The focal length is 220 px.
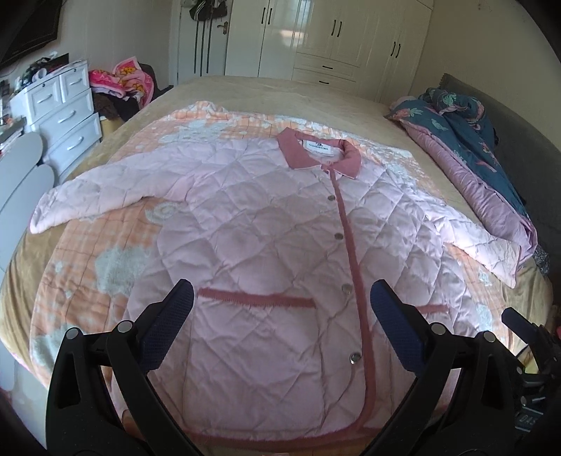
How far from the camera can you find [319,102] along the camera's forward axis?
1.04 m

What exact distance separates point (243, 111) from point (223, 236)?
2.089 feet

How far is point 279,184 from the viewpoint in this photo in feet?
1.37

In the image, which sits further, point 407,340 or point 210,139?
point 210,139

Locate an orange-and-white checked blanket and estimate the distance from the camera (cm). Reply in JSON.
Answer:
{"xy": [105, 253], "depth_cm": 26.1}

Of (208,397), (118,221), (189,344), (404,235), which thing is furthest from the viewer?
(404,235)

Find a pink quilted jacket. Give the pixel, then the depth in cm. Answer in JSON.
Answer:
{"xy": [267, 225], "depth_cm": 33.7}

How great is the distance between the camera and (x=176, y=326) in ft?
0.28

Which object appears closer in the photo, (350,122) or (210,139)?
(210,139)

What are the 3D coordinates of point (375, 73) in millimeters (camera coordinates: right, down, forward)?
(1173, -1841, 1994)

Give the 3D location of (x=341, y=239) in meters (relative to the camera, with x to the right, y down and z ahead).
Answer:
(0.101, 0.025, 0.345)

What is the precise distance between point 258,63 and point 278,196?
2389 millimetres

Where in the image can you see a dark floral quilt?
(466, 140)

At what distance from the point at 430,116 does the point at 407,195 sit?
875 mm

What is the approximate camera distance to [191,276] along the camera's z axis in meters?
0.25

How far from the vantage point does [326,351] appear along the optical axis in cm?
21.1

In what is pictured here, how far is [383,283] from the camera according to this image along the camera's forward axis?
0.323ft

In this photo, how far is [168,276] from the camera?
0.24m

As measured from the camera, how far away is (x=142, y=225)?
31.3cm

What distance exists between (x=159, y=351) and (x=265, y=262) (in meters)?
0.22
